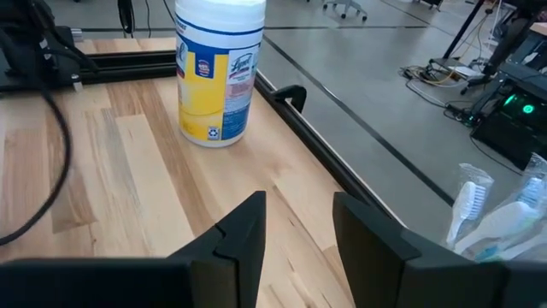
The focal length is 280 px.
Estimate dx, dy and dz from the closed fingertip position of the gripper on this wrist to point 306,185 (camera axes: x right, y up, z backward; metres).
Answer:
(0.038, -0.026, -0.302)

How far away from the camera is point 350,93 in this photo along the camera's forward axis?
2447mm

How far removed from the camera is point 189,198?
13.91 inches

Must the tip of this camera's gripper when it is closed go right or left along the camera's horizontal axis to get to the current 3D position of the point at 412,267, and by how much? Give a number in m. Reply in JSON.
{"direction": "right", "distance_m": 0.017}

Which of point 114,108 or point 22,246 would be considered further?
point 114,108

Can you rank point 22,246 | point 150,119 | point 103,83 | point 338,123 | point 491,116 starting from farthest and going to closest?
point 491,116 → point 338,123 → point 103,83 → point 150,119 → point 22,246

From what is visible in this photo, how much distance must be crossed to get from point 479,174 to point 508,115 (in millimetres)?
2564

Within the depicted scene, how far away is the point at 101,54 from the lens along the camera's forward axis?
0.516 meters

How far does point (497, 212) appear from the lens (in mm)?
221

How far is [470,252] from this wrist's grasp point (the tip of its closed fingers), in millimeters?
205

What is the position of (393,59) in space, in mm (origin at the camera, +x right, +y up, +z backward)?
(1405, 1114, -3230)

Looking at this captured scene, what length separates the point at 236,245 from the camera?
0.212 feet

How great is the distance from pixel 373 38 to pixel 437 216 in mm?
2807

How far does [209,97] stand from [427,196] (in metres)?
1.719

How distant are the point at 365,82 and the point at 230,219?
283.7 cm

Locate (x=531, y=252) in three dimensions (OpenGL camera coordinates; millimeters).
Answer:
(191, -72, -204)

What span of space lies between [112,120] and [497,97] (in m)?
2.932

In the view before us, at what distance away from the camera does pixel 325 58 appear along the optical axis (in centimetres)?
288.0

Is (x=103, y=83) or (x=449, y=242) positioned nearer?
(x=449, y=242)

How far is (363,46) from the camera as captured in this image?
3.337 m

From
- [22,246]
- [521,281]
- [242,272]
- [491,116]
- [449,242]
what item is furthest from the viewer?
[491,116]

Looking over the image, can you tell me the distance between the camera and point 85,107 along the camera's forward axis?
435mm

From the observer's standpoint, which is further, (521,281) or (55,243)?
(55,243)

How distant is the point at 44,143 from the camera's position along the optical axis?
369 mm

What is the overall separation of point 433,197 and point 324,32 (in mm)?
2513

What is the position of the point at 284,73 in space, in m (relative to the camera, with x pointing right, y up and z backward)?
(0.095, 0.725, -2.468)

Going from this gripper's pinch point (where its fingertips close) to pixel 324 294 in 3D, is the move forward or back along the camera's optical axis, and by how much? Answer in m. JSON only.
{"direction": "forward", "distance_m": 0.191}
